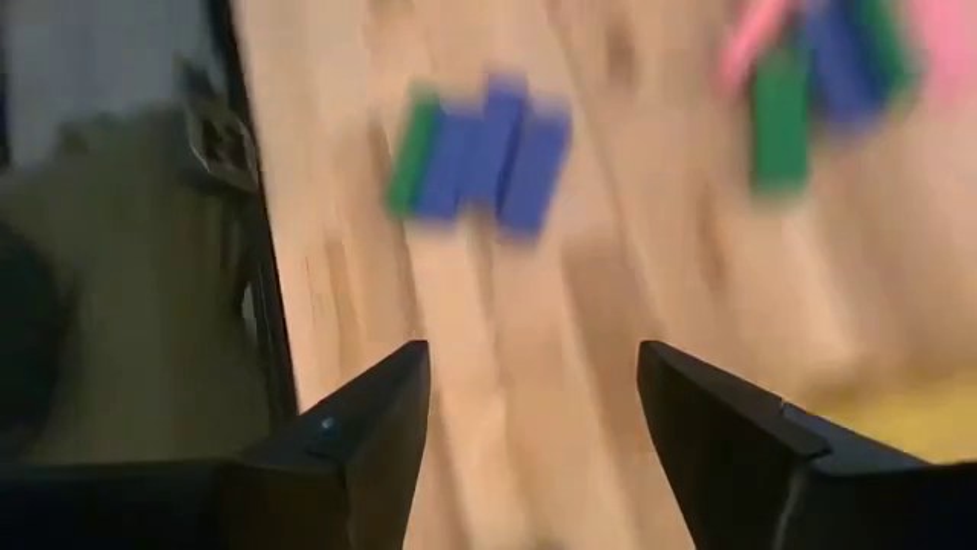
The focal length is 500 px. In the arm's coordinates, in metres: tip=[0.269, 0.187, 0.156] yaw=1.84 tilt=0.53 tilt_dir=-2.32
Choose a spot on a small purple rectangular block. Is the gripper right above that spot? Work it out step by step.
Small purple rectangular block: pixel (507, 97)
Going straight down, the gripper lands at: (609, 334)
Gap right in the picture ≈ -0.053 m
Gap up in the picture ≈ 0.134 m
Picture right, in the arm's axes = (cos(yaw), sin(yaw)) = (cos(1.84), sin(1.84)) = (-0.266, 0.964)
Picture up, in the arm's axes = (-sin(yaw), cos(yaw)) = (-0.964, -0.266)
Move = gap right × picture right + gap up × picture up = -0.053 × (-0.266, 0.964) + 0.134 × (-0.964, -0.266) = (-0.115, -0.087) m
Goal = tip + move = (0.269, 0.187) + (-0.115, -0.087) = (0.154, 0.100) m
Length of the move = √((-0.115)² + (-0.087)²) = 0.144 m
Lined up (within 0.02 m)? 0.144 ≥ 0.02, so no
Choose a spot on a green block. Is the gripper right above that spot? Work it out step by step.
Green block: pixel (412, 158)
Going straight down, the gripper lands at: (609, 334)
Gap right in the picture ≈ -0.110 m
Gap up in the picture ≈ 0.102 m
Picture right, in the arm's axes = (cos(yaw), sin(yaw)) = (cos(1.84), sin(1.84)) = (-0.266, 0.964)
Picture up, in the arm's axes = (-sin(yaw), cos(yaw)) = (-0.964, -0.266)
Move = gap right × picture right + gap up × picture up = -0.110 × (-0.266, 0.964) + 0.102 × (-0.964, -0.266) = (-0.069, -0.133) m
Goal = tip + move = (0.269, 0.187) + (-0.069, -0.133) = (0.200, 0.054) m
Length of the move = √((-0.069)² + (-0.133)²) = 0.150 m
Lined up (within 0.02 m)? 0.150 ≥ 0.02, so no
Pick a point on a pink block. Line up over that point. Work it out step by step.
Pink block: pixel (757, 29)
Going straight down, the gripper lands at: (609, 334)
Gap right in the picture ≈ 0.079 m
Gap up in the picture ≈ 0.158 m
Picture right, in the arm's axes = (cos(yaw), sin(yaw)) = (cos(1.84), sin(1.84)) = (-0.266, 0.964)
Picture up, in the arm's axes = (-sin(yaw), cos(yaw)) = (-0.964, -0.266)
Move = gap right × picture right + gap up × picture up = 0.079 × (-0.266, 0.964) + 0.158 × (-0.964, -0.266) = (-0.173, 0.034) m
Goal = tip + move = (0.269, 0.187) + (-0.173, 0.034) = (0.096, 0.221) m
Length of the move = √((-0.173)² + 0.034²) = 0.176 m
Lined up before the move (within 0.02 m)? 0.176 ≥ 0.02, so no
